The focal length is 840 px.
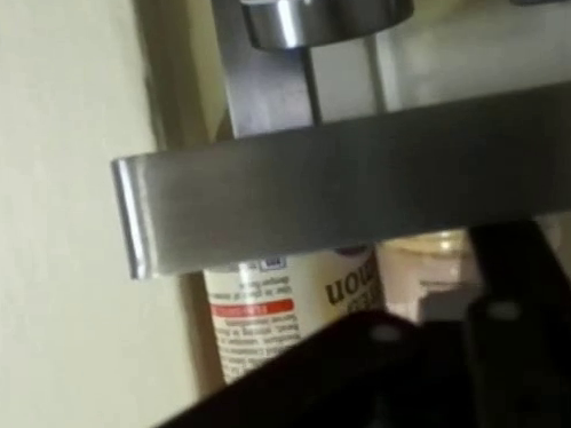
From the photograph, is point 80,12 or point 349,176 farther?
point 80,12

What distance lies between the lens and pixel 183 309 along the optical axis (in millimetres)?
234

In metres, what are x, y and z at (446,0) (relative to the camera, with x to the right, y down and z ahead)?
(0.047, -0.062, 0.238)

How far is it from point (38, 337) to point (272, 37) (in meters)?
0.11

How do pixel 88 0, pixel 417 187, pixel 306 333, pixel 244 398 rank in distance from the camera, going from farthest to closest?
pixel 88 0, pixel 306 333, pixel 417 187, pixel 244 398

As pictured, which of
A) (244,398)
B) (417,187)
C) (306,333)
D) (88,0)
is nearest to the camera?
(244,398)

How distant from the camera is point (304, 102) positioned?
241 millimetres

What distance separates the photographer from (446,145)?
0.518ft

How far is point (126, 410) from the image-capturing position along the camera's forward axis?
23.8cm

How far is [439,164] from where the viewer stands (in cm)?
15.8

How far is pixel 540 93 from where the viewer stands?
0.507 ft

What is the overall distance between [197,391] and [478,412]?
14.8 centimetres

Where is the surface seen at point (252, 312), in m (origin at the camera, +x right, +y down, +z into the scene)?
(-0.008, 0.024, 0.202)

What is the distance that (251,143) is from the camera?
0.533 feet

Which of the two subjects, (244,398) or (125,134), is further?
(125,134)

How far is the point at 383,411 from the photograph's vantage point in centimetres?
11.9

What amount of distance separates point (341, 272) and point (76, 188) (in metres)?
0.08

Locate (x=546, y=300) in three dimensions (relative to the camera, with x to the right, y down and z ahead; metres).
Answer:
(0.042, 0.014, 0.132)

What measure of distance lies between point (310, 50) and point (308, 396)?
153 millimetres

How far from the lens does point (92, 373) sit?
23.9 cm

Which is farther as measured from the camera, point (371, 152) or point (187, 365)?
point (187, 365)

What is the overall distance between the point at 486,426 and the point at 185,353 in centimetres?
15.0

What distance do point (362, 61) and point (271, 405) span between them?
0.16 metres
